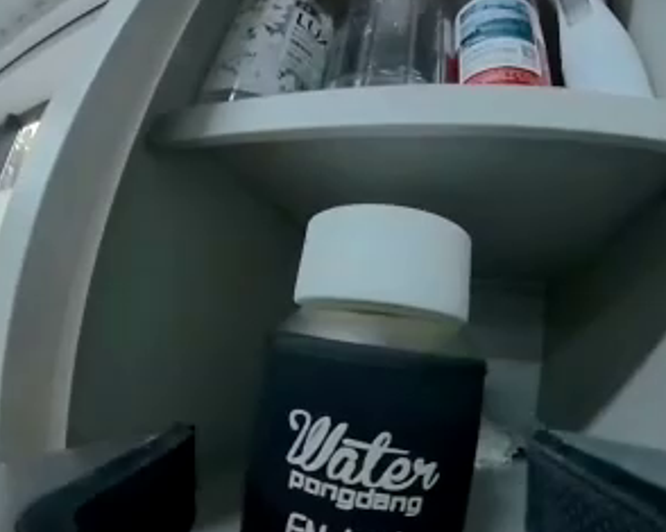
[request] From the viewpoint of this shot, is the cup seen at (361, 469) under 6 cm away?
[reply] no
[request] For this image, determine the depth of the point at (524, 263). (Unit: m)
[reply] The point at (524, 263) sits 0.320 m from the camera.
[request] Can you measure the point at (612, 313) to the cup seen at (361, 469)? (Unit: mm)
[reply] From the point at (612, 313) to the cup seen at (361, 469) it is 247 mm.
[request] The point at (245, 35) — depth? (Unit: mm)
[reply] Measured from the camera, the point at (245, 35) is 175 mm away.
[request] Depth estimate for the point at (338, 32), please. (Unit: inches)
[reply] The z-distance from the camera to the point at (338, 32) is 8.1 in.
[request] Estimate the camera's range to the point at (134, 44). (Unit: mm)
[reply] The range from the camera to the point at (134, 44) is 119 mm.
